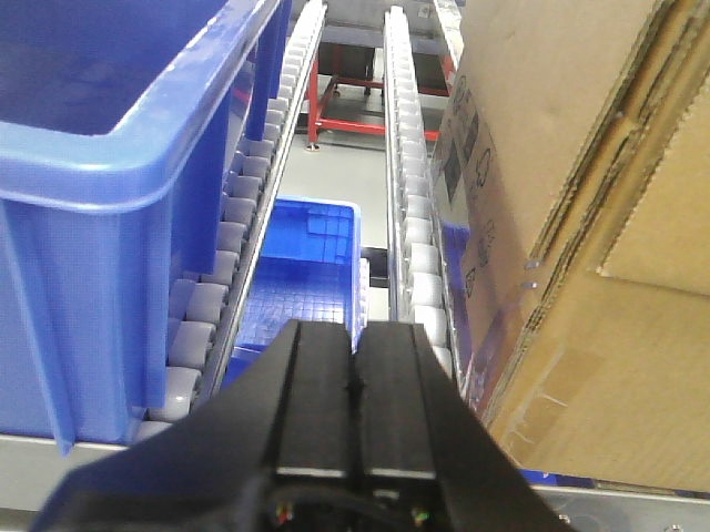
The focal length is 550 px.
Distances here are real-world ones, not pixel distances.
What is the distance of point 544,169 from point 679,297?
2.83 inches

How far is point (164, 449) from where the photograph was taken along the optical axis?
6.9 cm

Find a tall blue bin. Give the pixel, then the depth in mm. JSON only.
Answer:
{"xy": [101, 188], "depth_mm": 152}

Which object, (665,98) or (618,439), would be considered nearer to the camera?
(665,98)

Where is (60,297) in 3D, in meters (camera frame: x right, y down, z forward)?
(-0.100, 0.020, 0.196)

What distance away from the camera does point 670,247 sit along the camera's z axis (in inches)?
7.27

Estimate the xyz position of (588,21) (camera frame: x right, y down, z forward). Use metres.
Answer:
(0.098, -0.088, 0.220)

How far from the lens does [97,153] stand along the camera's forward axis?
152 millimetres

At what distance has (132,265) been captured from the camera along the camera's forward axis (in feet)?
0.679

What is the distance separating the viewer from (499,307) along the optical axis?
267 millimetres

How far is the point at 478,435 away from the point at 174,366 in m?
0.272

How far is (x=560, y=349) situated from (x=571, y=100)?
10.3 centimetres

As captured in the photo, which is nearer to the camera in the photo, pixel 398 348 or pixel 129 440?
pixel 398 348

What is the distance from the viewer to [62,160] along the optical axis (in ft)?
0.486

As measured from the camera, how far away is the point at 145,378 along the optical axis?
267mm

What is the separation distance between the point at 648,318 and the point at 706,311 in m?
0.020

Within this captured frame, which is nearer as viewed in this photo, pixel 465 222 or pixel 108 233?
pixel 108 233

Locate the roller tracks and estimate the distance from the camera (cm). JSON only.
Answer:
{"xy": [411, 211], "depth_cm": 49.9}

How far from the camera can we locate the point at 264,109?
1.740 feet
